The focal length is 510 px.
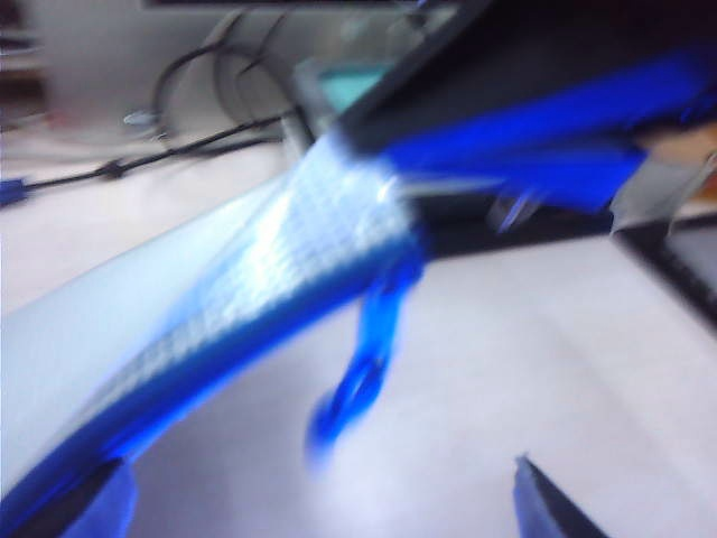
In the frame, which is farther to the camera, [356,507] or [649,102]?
[356,507]

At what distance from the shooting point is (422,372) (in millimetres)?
361

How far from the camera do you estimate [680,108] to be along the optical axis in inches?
4.69

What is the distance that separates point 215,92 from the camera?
55.2 centimetres

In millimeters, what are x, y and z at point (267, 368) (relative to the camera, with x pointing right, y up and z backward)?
(-69, -67, -349)

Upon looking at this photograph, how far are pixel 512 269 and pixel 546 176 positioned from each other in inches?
13.69

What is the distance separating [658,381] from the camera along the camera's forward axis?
38.0cm

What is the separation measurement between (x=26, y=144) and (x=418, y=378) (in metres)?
0.478

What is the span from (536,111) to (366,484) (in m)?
0.247

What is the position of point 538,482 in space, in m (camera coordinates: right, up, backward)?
(0.029, -0.036, -0.087)

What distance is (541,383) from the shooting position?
366 millimetres

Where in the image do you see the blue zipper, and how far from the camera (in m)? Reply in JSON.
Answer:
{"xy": [241, 348], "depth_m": 0.087}

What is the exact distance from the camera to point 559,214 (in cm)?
48.8

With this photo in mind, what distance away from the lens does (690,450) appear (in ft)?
1.109

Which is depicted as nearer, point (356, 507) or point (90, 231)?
point (356, 507)

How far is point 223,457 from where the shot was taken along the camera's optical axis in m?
0.297

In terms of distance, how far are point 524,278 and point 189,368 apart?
16.00 inches

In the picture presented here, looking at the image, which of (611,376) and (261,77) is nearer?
(611,376)
